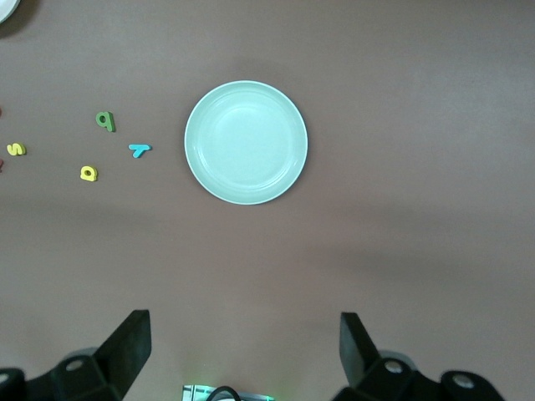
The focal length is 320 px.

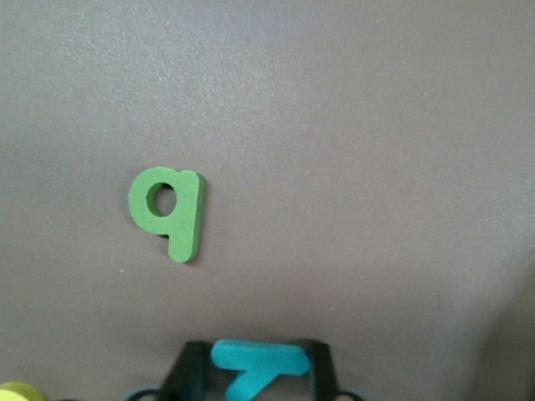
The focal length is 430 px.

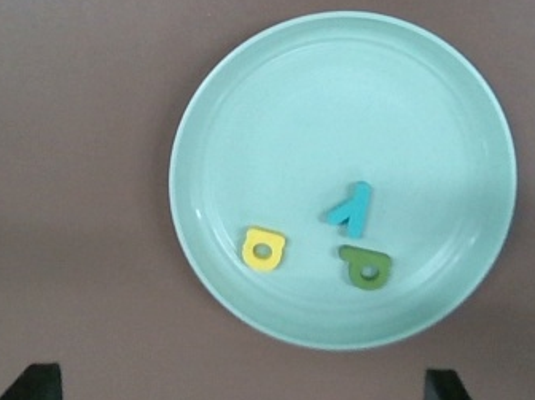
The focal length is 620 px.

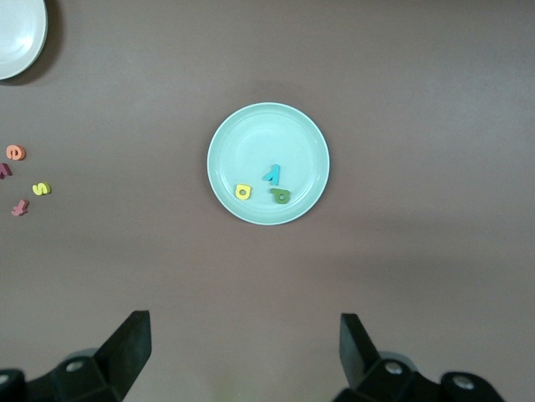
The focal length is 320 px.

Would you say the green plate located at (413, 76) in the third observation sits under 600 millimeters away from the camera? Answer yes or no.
yes
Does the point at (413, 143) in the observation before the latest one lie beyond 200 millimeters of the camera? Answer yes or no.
yes
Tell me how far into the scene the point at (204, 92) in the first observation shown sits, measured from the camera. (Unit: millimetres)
528 millimeters
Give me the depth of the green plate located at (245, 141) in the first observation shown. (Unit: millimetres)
541 millimeters
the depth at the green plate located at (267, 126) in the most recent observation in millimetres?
532 millimeters
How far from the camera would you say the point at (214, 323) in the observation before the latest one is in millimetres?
402 millimeters
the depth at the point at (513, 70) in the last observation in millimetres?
514 millimeters
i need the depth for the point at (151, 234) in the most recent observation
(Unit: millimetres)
579 millimeters
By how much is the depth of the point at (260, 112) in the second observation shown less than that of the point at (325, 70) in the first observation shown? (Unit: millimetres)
357 millimeters
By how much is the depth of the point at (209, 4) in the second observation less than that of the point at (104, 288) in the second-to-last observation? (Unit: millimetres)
242 millimeters
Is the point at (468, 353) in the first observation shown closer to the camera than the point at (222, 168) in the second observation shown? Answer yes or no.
no
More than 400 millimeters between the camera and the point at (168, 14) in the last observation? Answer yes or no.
yes
